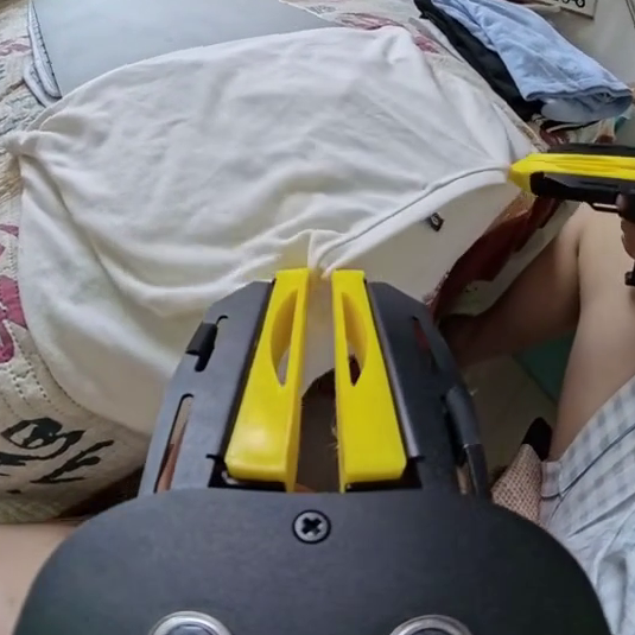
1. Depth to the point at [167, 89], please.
Roughly 27.0 centimeters
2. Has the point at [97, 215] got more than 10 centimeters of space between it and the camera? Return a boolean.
True
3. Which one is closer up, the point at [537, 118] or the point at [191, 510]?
The point at [191, 510]
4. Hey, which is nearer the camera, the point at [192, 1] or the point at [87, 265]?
The point at [87, 265]
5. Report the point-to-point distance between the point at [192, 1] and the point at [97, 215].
Roughly 67.0 centimeters
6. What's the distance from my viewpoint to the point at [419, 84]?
Roughly 33.8 centimeters
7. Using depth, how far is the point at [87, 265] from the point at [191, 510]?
Roughly 21.8 centimeters
